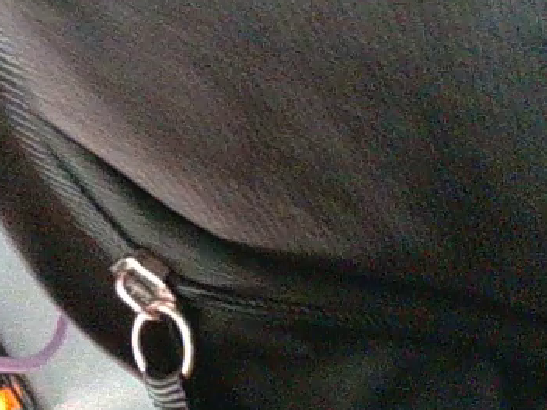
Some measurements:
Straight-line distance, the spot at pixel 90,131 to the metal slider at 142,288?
~1.1 in

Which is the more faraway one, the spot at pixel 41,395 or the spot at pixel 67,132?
the spot at pixel 41,395

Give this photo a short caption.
Close-up of a zipped black bag

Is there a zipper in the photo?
Yes, there is.

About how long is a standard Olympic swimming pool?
A standard Olympic swimming pool is 50 metres long.

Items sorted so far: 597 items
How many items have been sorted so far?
So far, 597 items have been sorted.

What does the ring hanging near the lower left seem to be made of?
Shiny metal

